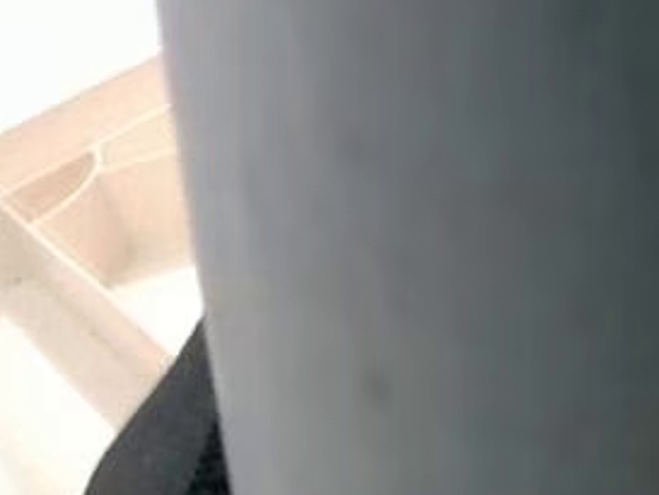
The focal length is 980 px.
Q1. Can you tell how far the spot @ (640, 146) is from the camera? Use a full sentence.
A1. From the lens, the spot @ (640, 146) is about 1.8 inches away.

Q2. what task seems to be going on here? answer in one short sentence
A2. it's not possible to tell, since a grey surface blocks most of the view.

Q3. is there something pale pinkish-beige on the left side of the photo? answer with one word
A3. yes

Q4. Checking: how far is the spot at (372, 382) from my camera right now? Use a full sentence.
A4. The camera sees the spot at (372, 382) at a depth of 2.2 inches.

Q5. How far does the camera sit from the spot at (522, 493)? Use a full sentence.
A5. The spot at (522, 493) appears at a camera distance of 2.2 inches.

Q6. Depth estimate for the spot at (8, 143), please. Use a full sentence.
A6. In this image, the depth of the spot at (8, 143) is roughly 16.1 inches.

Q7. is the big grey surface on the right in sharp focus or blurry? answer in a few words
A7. blurry, out of focus

